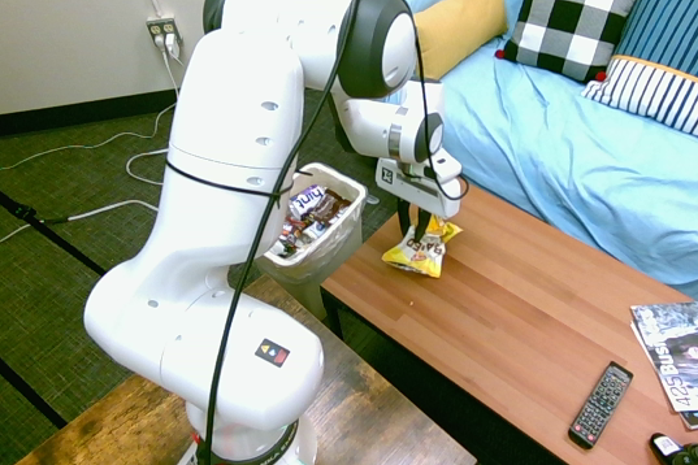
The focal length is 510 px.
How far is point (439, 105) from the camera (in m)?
0.931
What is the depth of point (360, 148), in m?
0.896
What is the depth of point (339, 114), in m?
0.828
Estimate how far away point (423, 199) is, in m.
1.018
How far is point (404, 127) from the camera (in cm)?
85.4
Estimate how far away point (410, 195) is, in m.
1.041
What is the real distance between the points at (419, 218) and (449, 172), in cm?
14.2
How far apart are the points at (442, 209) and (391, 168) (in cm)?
14.7
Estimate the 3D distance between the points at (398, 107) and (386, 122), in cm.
4.0
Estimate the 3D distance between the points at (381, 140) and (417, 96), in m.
0.104
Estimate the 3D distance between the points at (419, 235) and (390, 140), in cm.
27.7
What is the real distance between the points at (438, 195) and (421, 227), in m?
0.104
